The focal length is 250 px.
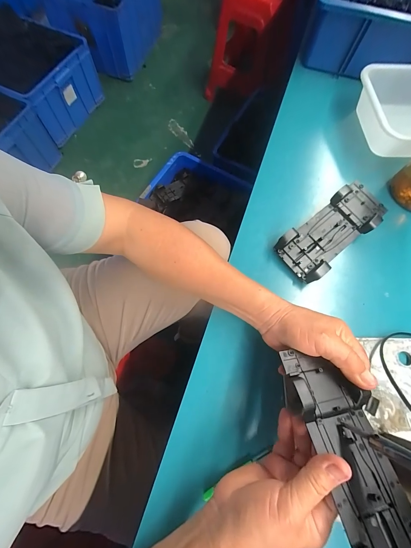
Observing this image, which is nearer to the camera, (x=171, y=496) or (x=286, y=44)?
(x=171, y=496)

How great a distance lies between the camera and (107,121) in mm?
1297

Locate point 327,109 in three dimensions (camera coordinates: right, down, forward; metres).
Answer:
(0.249, -0.336, 0.504)

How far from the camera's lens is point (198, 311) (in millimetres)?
688

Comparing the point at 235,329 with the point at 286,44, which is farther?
the point at 286,44

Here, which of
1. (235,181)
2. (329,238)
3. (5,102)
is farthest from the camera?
(5,102)

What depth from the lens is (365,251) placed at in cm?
38.3

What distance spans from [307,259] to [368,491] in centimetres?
25.7

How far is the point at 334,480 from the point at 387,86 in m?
0.631

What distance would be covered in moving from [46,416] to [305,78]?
0.674 metres

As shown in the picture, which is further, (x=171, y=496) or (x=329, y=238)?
(x=329, y=238)

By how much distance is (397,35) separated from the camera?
1.402 feet

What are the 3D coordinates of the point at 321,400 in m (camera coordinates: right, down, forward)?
(0.113, 0.122, 0.240)

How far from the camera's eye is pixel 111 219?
0.289 meters

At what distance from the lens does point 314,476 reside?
0.651 feet

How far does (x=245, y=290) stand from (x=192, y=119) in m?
1.292

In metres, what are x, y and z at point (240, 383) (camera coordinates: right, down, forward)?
(0.045, 0.143, 0.322)

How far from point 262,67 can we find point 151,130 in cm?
64.1

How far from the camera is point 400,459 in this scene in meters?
0.184

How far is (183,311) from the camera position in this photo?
0.399 m

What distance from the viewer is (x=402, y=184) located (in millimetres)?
418

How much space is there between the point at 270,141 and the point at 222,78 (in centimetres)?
120.4

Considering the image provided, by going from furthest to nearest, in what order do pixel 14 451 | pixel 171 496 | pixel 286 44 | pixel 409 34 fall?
pixel 286 44, pixel 409 34, pixel 171 496, pixel 14 451
